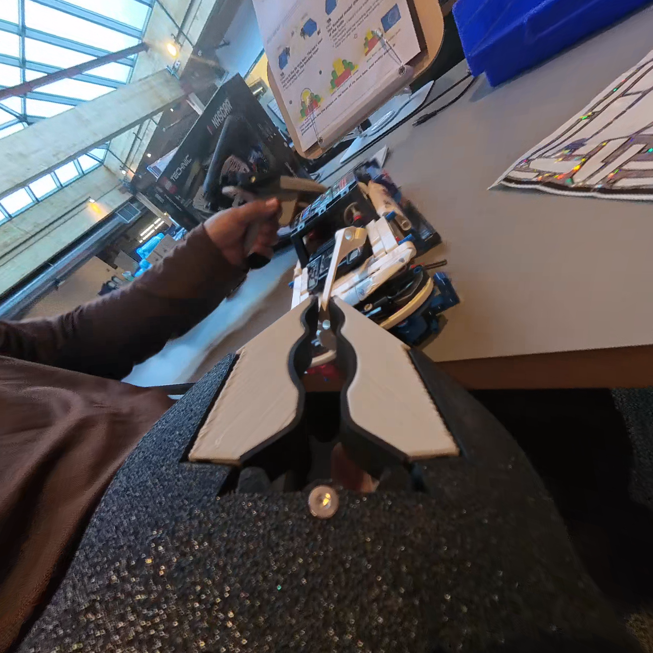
Operator: 200 mm: is the spot at x=573, y=36 farther than that from the camera? Format: JSON
Robot: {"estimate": true}
Operator: Is the stand seen at x=346, y=63 more than 800 mm from where the picture was taken? Format: JSON
Robot: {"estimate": false}
Operator: Order the spot at x=344, y=109 and the spot at x=286, y=324 by distance to the camera: which is closest? Format: JSON
Robot: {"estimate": "spot at x=286, y=324"}
